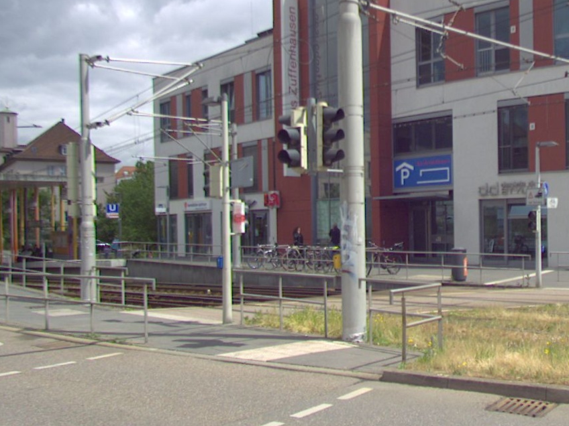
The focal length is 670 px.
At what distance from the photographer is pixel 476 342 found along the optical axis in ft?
30.0

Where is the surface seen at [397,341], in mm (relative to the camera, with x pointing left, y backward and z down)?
(-1636, -9501, 1801)

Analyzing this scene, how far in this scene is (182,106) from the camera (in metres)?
46.5

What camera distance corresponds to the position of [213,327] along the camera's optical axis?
43.1 feet

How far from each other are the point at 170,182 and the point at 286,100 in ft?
55.2

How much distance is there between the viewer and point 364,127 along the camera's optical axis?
9.62 meters

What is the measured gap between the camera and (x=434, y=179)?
28.5 metres

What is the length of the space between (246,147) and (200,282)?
11676 mm

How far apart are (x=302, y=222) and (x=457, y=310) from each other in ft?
66.0

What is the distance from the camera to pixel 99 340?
11.5m

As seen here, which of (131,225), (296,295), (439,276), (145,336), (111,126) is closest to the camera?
(145,336)

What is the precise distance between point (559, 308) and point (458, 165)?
49.7ft

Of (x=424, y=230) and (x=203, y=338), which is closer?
(x=203, y=338)

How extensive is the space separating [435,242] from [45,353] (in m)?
21.8

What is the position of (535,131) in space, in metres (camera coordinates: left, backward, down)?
(-9.80, -25.06, -3.12)

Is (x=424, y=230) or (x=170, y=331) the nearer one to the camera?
(x=170, y=331)

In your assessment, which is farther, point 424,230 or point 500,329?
point 424,230

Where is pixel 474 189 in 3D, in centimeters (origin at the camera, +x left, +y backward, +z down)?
(-789, -2694, -94)

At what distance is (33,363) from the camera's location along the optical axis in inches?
377

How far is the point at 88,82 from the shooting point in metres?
17.5

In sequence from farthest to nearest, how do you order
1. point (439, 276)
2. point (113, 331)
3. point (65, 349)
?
point (439, 276), point (113, 331), point (65, 349)

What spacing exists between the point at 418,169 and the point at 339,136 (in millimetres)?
21113

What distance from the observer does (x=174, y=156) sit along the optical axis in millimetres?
47562
